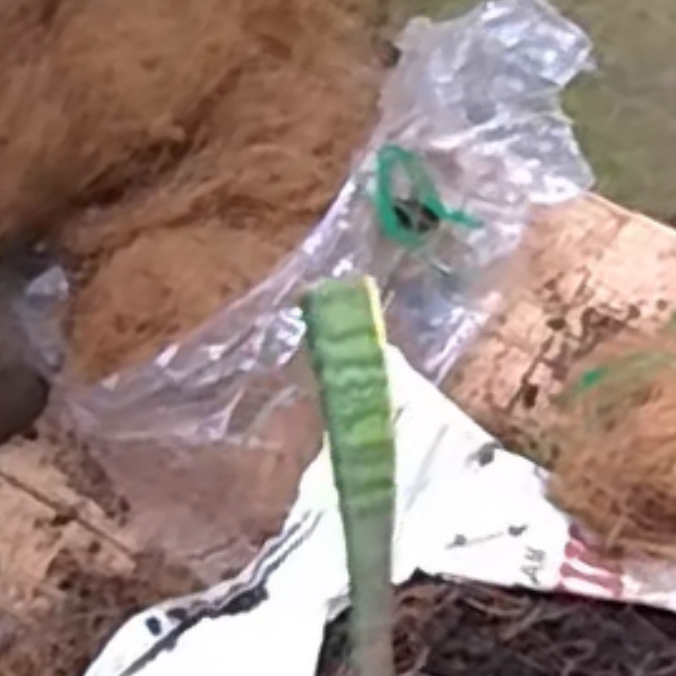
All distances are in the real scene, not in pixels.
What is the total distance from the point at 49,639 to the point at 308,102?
35.9 cm

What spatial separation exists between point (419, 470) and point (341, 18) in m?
0.370

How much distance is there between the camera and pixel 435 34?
99.1cm

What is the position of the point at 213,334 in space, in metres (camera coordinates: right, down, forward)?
(-0.070, -0.002, 0.789)

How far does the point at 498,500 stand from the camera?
796 millimetres

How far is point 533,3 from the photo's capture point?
94.1 centimetres

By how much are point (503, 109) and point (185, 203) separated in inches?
8.44

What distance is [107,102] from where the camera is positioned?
830 mm

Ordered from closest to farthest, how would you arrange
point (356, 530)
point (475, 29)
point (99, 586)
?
point (356, 530), point (99, 586), point (475, 29)

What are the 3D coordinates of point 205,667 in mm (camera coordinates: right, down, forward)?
(-67, 167, 714)

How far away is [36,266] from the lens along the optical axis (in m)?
0.904

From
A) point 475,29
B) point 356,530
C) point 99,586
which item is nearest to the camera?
point 356,530

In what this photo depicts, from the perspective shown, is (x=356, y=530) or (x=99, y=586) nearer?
(x=356, y=530)

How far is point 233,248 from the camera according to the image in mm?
830

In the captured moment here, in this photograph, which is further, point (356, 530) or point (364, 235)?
point (364, 235)

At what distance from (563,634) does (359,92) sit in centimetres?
36.8

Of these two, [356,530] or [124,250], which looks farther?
[124,250]

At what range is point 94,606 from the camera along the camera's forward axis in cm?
77.8

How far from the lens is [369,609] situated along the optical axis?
1.837 ft

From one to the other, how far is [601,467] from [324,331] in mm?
240

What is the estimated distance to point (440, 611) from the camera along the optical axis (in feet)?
2.428

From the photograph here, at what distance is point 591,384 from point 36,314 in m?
0.331

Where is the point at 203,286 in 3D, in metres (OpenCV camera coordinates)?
(-0.077, -0.029, 0.808)
